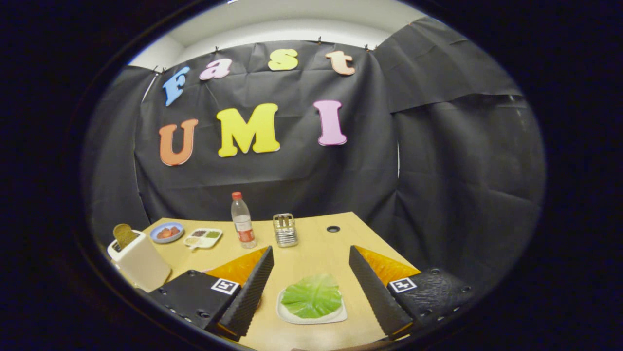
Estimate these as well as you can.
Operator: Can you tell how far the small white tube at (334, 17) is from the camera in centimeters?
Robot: I can't tell, because I don't see any small white tube.
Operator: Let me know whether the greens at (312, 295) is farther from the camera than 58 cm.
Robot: No
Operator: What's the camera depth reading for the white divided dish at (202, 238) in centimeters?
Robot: 47.9 cm
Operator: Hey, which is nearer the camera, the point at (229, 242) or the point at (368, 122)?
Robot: The point at (229, 242)
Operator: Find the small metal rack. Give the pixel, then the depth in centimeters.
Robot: (285, 229), 50.2 cm
